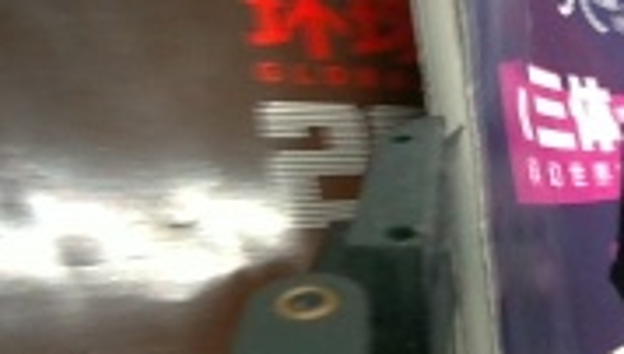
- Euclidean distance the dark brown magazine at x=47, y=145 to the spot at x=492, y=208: 6.3 centimeters
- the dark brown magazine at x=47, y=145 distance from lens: 11.3 centimeters
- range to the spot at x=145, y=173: 11.8 centimeters
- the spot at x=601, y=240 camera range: 14.2 centimeters
